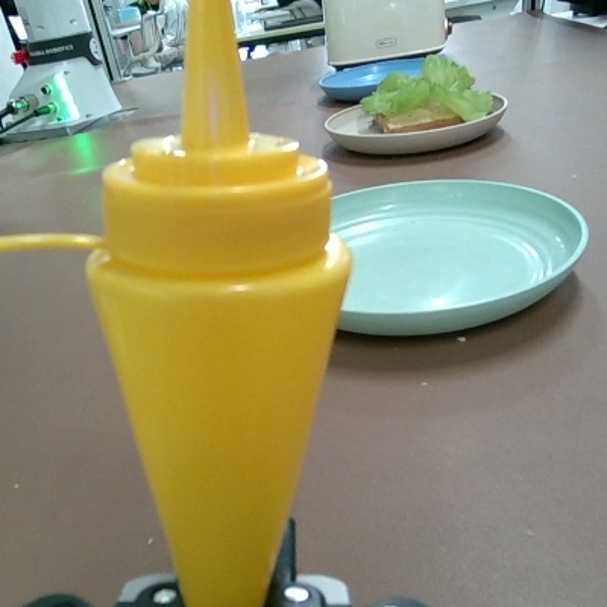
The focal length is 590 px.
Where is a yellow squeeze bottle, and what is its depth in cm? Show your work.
Position in the image: (217, 273)
Opposite edges: (116, 365), (338, 304)
Span in the image = √((338 − 116)² + (365 − 304)²) = 230 px
Actual span ≈ 3.3 cm
Distance = focal length × actual span ÷ span in the image = 590 × 3.3 ÷ 230 = 8.5 cm
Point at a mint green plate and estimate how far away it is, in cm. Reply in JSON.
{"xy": [454, 254], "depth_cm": 37.3}
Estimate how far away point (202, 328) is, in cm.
7.7
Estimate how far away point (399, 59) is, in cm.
111.9
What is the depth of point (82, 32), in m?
1.031
